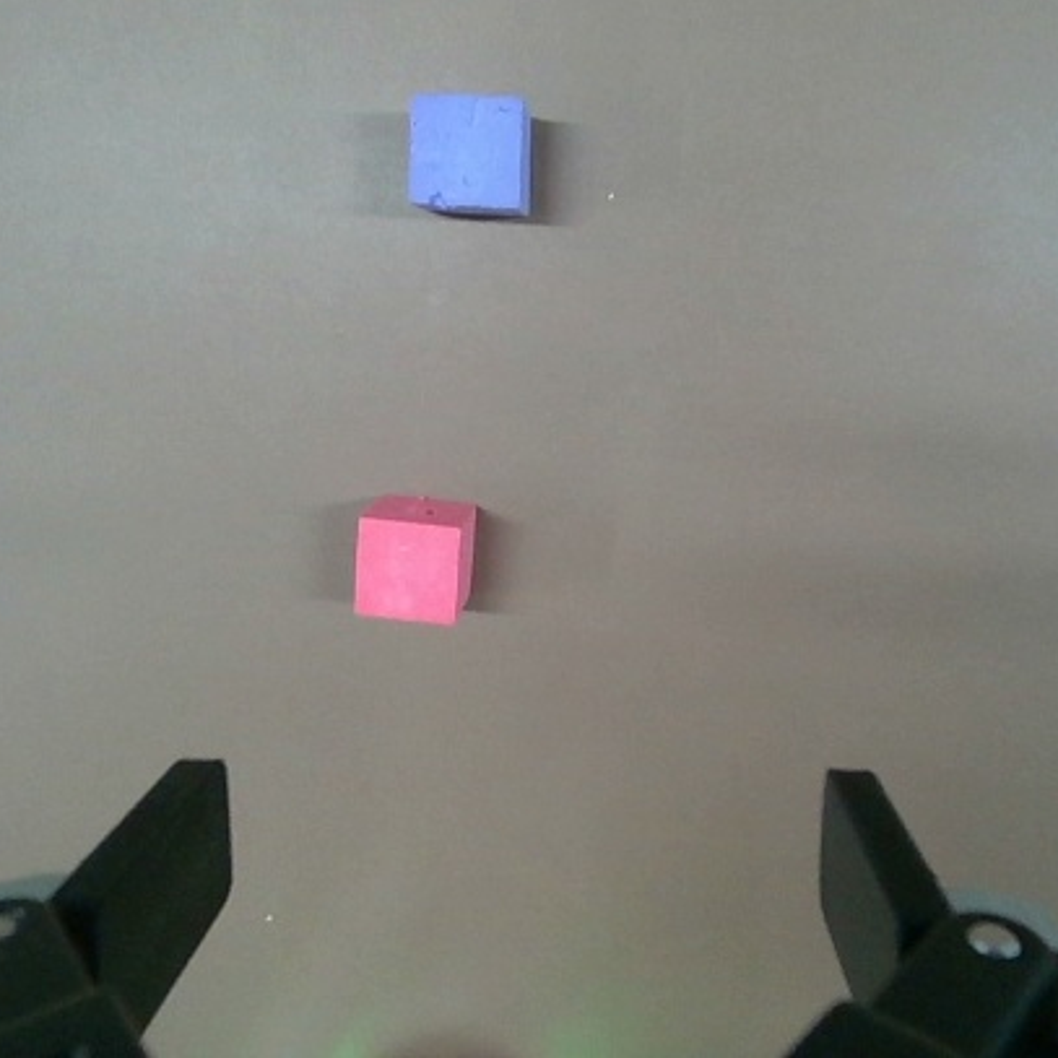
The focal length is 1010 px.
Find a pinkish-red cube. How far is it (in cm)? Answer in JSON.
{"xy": [412, 536], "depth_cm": 57.7}
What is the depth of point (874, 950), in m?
0.125
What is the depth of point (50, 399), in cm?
63.0
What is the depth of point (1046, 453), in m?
0.618
